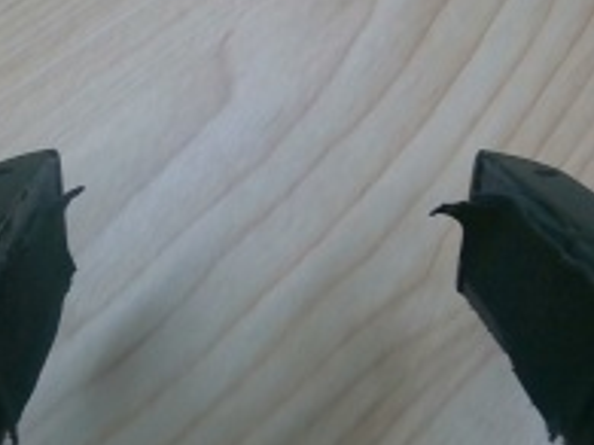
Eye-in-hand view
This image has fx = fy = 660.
Measured from the camera, the closer of point x=187, y=412 and point x=394, y=86 is point x=187, y=412.
Measured from the camera, the closer of point x=251, y=431 and point x=275, y=16 is point x=251, y=431.
distance from point x=437, y=275 to point x=309, y=178 is roughly 3 centimetres
The scene depth at point x=443, y=138 is 14 centimetres.
The distance between the camera and point x=437, y=275 comes out to 13 centimetres.
